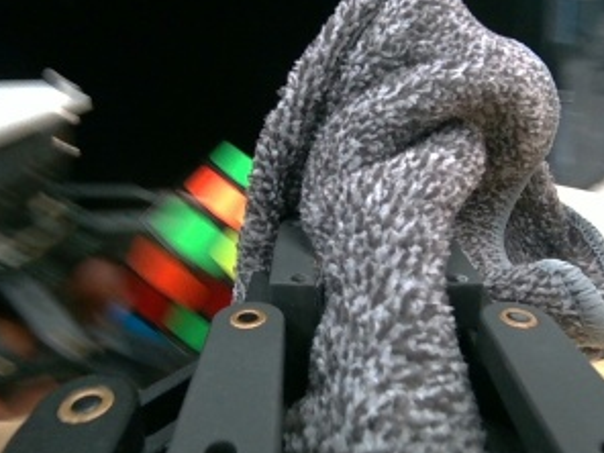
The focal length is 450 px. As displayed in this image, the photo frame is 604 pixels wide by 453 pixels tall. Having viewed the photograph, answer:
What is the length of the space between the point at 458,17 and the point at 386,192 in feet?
0.126

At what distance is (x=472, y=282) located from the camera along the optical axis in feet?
0.250

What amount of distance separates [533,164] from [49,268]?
0.615ft

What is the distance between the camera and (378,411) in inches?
2.42

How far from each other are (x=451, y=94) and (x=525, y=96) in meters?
0.015

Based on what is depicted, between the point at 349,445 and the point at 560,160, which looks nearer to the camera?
the point at 349,445

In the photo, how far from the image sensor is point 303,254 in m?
0.085

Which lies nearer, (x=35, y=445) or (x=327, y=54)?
(x=35, y=445)

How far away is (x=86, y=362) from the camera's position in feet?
0.487

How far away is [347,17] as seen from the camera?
0.287ft

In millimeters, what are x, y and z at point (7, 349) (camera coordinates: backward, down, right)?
(-146, 40, -95)

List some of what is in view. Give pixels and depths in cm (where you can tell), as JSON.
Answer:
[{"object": "cube", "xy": [198, 245]}, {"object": "cloth", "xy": [421, 205], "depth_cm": 7.7}]

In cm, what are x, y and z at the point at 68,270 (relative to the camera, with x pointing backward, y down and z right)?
(-20.2, 1.9, -10.4)

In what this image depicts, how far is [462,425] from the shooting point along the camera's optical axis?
6.1 centimetres

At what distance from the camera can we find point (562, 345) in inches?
2.50

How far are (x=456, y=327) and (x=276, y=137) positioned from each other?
5.1 cm

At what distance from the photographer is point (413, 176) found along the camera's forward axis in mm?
79

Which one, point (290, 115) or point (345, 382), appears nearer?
point (345, 382)
